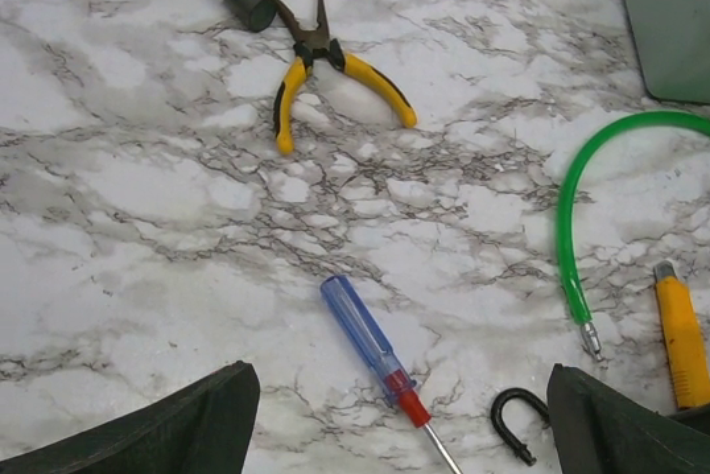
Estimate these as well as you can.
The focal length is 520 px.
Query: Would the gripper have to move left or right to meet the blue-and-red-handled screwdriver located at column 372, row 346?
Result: left
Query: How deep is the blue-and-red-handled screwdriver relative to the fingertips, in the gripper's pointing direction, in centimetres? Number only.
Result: 12.8
